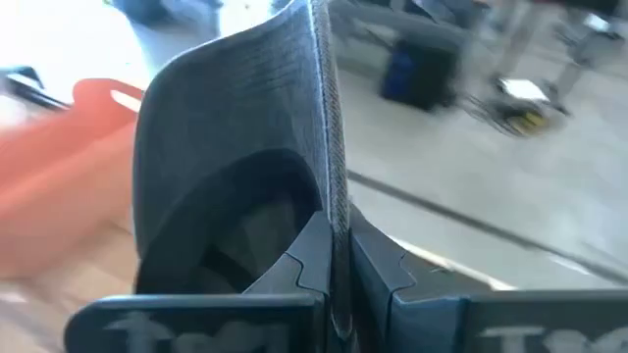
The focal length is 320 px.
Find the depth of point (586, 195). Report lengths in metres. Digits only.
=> 2.20
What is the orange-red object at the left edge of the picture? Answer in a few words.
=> a plastic bin or basket
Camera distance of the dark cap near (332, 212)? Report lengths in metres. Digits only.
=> 0.09
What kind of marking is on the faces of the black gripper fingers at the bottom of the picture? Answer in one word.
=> lettering
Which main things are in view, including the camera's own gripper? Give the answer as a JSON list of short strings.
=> ["gripper fingers", "dark grey fabric item", "orange-red plastic container", "pale floor", "cables"]
